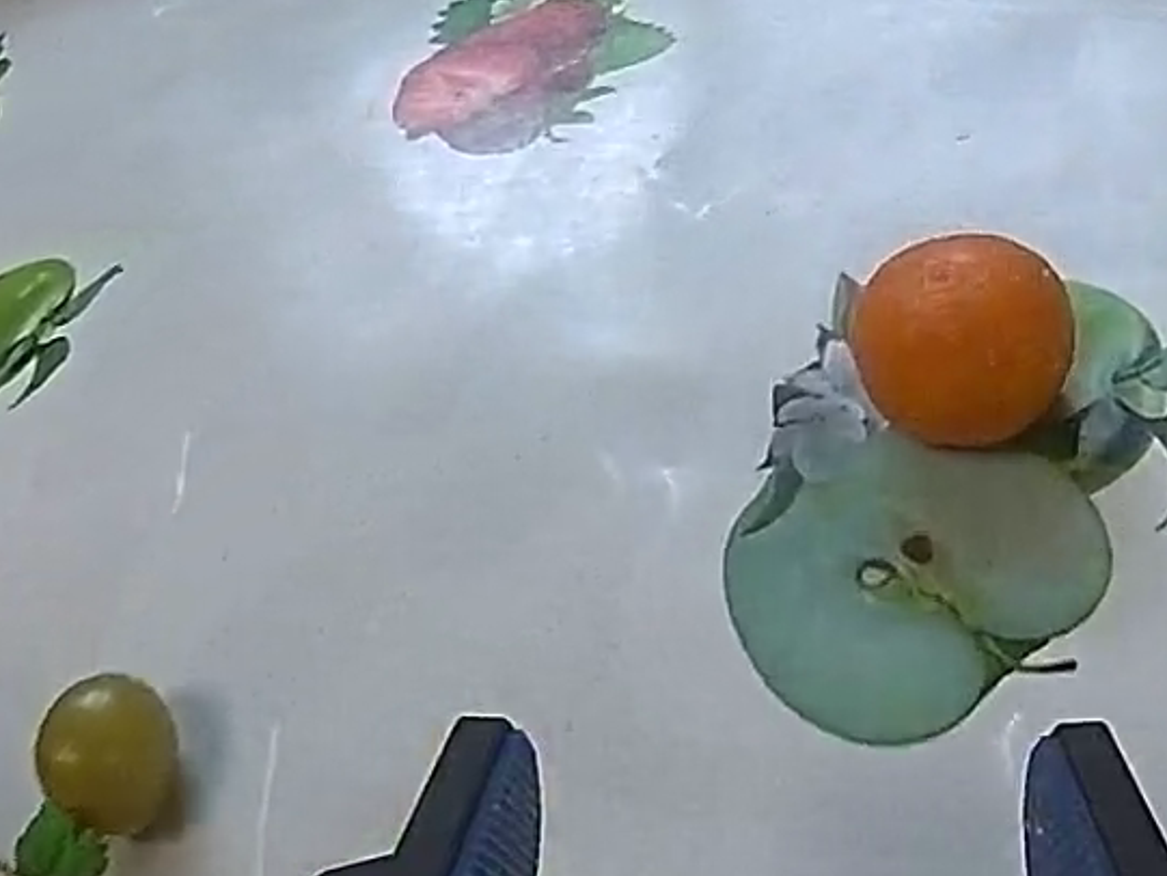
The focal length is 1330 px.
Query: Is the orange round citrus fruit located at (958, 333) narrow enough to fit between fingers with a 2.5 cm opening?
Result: no
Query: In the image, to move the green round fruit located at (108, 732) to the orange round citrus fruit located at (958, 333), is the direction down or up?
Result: up
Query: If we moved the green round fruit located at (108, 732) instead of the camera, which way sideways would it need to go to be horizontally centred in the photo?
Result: right
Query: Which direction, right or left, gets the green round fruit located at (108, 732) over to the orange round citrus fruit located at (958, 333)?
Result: right
